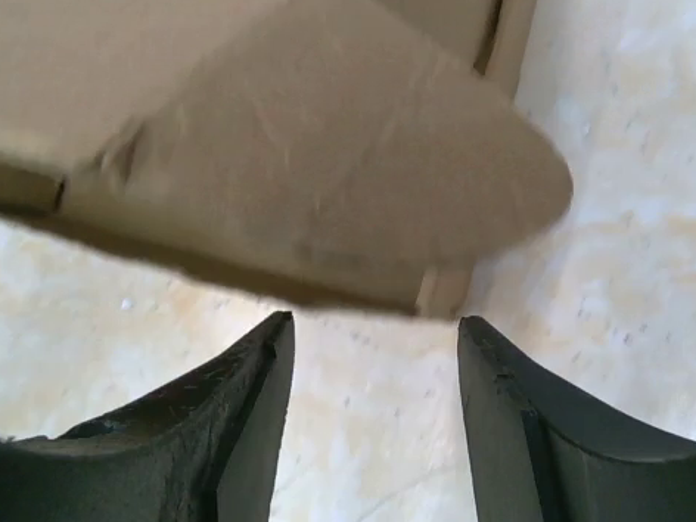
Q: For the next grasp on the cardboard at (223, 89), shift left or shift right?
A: Left.
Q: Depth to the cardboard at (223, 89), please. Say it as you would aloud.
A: Nine centimetres.
